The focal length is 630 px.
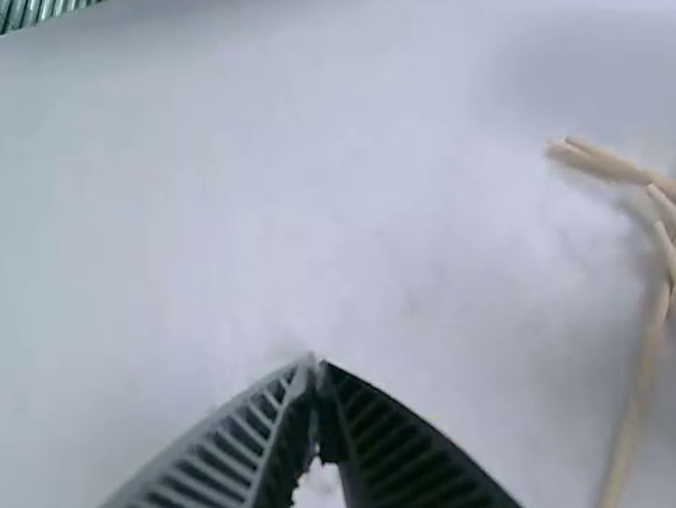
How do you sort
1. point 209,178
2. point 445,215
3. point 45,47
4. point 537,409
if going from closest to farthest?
point 537,409, point 445,215, point 209,178, point 45,47

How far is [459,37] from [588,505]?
245 millimetres

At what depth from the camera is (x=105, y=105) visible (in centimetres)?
41.9

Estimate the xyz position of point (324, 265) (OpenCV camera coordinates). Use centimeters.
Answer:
(-0.7, 0.6, 31.0)

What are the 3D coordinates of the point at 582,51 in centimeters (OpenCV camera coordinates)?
(12.4, -10.2, 31.9)

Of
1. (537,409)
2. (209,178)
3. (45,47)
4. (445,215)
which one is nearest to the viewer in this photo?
(537,409)

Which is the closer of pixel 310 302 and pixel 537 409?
pixel 537 409

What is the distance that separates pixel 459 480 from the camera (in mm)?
96

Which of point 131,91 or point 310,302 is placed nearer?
point 310,302

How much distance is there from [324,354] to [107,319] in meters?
0.126

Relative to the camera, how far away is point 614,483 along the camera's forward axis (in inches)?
8.92

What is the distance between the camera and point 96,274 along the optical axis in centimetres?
35.5

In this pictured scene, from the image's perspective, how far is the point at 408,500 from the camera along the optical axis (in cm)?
9.4

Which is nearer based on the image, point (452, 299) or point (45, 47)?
point (452, 299)

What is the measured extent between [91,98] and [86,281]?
0.140 metres

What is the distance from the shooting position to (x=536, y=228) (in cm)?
28.3

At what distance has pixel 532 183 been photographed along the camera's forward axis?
0.294 metres

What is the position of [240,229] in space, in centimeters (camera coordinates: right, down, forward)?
(-5.2, -1.3, 33.7)

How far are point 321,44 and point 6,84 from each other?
243 mm

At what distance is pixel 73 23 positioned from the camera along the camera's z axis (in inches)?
18.59

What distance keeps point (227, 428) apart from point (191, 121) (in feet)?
1.004

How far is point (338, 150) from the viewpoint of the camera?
1.116ft

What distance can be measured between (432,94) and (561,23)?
76 mm
